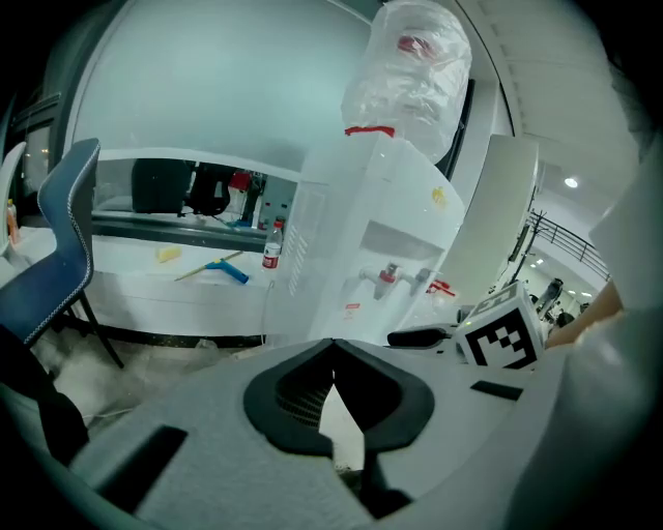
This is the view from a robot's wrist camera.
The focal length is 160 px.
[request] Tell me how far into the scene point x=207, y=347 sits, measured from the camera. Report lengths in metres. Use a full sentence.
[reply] The z-distance from the camera to point x=207, y=347 is 0.483 metres.
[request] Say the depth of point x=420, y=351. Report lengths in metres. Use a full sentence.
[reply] From the viewpoint of this photo, point x=420, y=351 is 0.144 metres away.
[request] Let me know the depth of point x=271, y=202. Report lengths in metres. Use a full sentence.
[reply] The depth of point x=271, y=202 is 0.979 metres.
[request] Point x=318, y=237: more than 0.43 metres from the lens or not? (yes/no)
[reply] no
